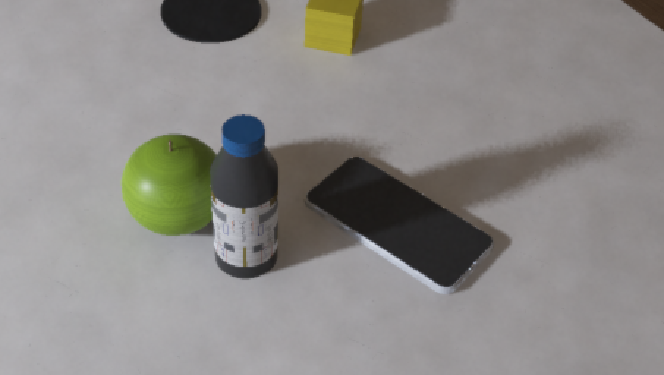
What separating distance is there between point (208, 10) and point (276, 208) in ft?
1.120

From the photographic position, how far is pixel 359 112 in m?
0.899

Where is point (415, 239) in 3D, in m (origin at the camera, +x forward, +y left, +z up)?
(0.782, -0.068, -0.042)

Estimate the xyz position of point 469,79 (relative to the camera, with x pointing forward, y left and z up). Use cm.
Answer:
(93.9, -13.5, 10.6)

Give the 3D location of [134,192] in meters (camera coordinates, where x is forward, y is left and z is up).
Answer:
(0.741, 0.150, -0.004)

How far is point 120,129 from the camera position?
86.8cm

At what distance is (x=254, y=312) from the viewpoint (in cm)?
73.6

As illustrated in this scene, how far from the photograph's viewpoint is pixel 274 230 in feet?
2.423

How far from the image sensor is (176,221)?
74.4 centimetres

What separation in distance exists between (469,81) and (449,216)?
19.0cm

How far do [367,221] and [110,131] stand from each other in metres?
0.250

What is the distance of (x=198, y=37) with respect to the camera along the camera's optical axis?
959 mm

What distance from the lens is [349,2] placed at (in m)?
0.938

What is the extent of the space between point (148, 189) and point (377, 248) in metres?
0.186

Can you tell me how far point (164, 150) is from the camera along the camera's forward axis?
0.745m

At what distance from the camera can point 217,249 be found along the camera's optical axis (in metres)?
0.750
